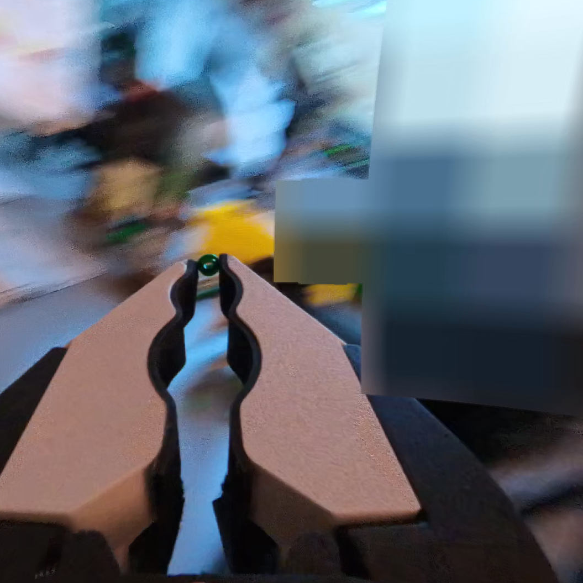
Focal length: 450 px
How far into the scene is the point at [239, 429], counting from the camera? Around 7.6 cm
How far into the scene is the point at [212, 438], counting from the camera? Around 37.1 cm
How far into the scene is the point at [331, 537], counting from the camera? Around 6.3 cm
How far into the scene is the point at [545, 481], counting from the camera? Around 39.2 cm
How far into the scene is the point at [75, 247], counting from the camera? Around 58.2 cm
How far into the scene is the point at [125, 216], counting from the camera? Around 71.3 cm
